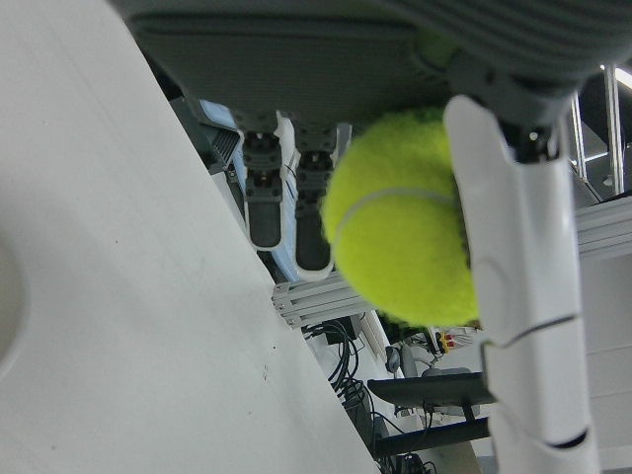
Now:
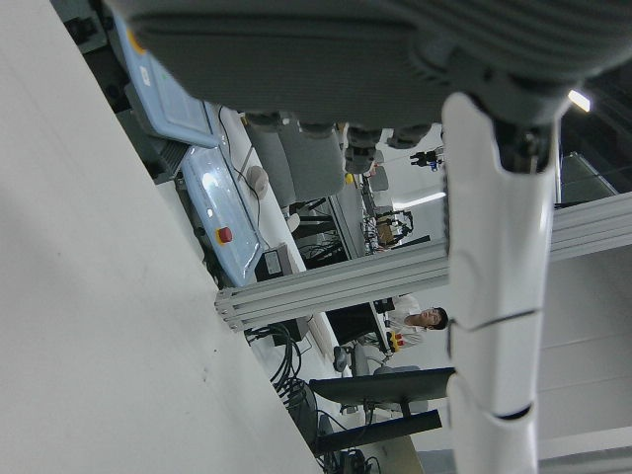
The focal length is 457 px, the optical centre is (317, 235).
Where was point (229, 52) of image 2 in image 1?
on the gripper
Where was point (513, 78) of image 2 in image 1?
on the gripper
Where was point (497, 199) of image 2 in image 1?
moved
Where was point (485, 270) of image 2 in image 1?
moved
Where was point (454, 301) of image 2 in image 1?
moved
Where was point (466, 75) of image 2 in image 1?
on the gripper
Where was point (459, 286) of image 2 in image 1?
moved
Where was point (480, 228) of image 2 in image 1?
moved
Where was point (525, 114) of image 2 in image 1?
on the gripper
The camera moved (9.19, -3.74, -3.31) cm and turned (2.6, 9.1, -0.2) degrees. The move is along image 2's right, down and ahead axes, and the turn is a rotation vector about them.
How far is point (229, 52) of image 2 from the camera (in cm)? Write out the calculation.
Same point in image 1: it moves with the camera, so can't triangulate
Depth: about 8.4 cm
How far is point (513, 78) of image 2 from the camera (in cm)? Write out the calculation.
Same point in image 1: it moves with the camera, so can't triangulate
Depth: about 8.1 cm
